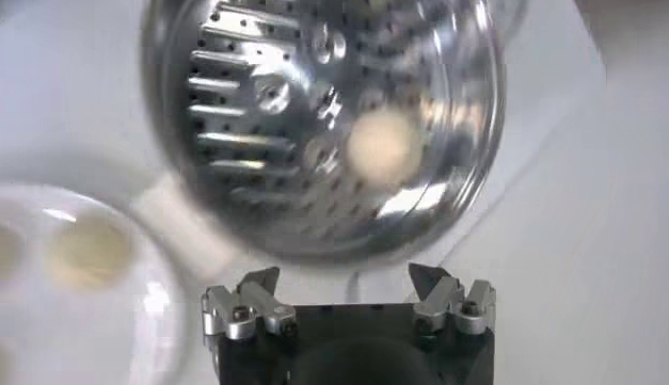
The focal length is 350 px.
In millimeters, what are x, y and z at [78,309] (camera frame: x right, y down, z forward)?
(-298, 136, 404)

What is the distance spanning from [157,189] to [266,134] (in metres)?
0.110

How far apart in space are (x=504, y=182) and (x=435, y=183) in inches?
12.39

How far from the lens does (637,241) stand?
0.716m

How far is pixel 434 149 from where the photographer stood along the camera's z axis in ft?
1.175

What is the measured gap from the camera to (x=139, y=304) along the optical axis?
420 millimetres

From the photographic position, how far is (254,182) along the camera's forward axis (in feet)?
1.076

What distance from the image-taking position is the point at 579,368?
2.213 ft

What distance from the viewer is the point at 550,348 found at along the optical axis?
2.124 feet

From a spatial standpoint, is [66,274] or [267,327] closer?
[267,327]

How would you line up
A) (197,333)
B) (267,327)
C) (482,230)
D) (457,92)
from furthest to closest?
1. (482,230)
2. (197,333)
3. (457,92)
4. (267,327)

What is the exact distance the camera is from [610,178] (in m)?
0.682

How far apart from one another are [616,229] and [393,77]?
2.098 feet

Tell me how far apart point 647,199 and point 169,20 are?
91.1 centimetres

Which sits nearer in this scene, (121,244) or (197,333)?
(121,244)

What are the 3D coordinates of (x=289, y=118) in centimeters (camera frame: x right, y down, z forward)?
(-4.2, -6.9, 33.2)

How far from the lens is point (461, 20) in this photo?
0.325m

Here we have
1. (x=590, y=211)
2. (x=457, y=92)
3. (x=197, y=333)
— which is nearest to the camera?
(x=457, y=92)

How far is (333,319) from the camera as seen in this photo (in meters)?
0.152

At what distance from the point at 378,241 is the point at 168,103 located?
216mm

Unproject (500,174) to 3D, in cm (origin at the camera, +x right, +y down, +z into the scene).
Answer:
(28.3, -3.1, 59.5)

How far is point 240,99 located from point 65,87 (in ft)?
0.772

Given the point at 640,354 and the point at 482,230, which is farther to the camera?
the point at 640,354
